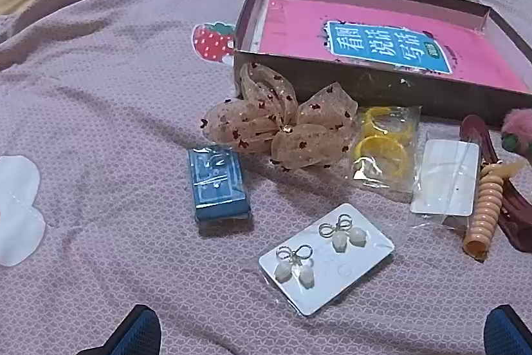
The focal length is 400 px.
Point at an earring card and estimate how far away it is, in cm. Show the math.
Pixel: (336, 273)
Edge pixels: (306, 228), (349, 287)
Span in the image = sqrt((349 - 306)^2 + (287 - 228)^2) = 73 px
True span: about 3.9 cm
Depth = focal length * true span / span in the image = 400 * 3.9 / 73 = 21.4 cm
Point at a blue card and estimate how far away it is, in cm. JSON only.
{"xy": [396, 46], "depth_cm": 38.1}
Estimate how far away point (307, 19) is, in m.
0.402
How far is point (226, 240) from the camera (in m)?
0.216
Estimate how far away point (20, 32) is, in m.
0.290
